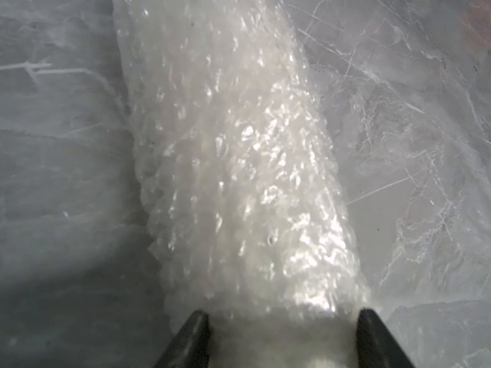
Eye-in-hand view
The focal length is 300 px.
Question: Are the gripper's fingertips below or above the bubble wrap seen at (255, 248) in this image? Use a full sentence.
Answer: In the image, the gripper's fingertips are below the bubble wrap seen at (255, 248).

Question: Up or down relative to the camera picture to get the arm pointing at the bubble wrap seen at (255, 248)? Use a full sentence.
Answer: To point straight at the bubble wrap seen at (255, 248), the robot's hand shifts in its camera picture up.

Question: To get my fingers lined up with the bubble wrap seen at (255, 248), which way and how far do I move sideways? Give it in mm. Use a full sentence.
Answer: To line the gripper up with the bubble wrap seen at (255, 248), it needs to move 11 millimeters to the left.

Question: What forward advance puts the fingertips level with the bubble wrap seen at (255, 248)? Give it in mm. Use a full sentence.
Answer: To be level with the bubble wrap seen at (255, 248), the gripper must still advance 9 millimeters.

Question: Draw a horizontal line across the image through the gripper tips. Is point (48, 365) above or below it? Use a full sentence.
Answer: Point (48, 365) appears below the gripper tips in the image.

